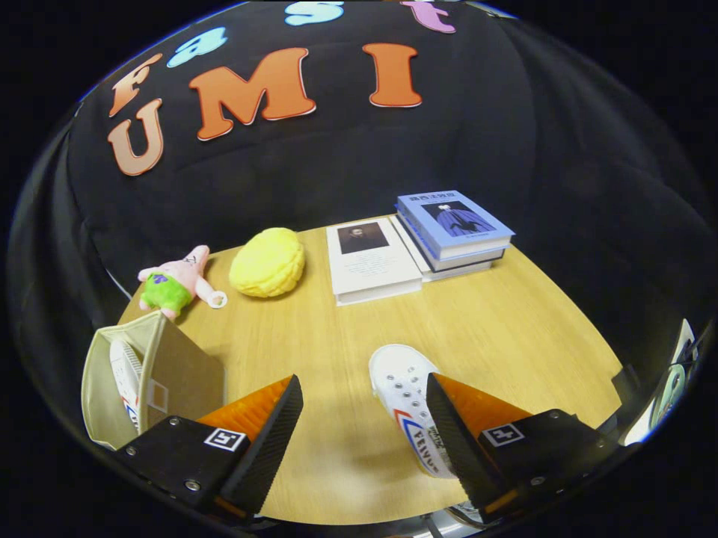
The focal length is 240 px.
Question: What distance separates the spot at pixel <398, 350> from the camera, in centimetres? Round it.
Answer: It's roughly 31 cm from the lens.

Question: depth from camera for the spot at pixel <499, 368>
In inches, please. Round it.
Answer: 11 in, roughly.

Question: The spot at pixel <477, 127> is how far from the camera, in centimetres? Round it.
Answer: The depth is 62 cm.

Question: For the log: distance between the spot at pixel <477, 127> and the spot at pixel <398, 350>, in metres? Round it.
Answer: They're about 0.81 m apart.

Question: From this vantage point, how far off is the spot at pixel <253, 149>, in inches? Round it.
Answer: The depth is 23 in.

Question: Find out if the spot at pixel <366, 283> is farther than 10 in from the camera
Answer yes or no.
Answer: yes

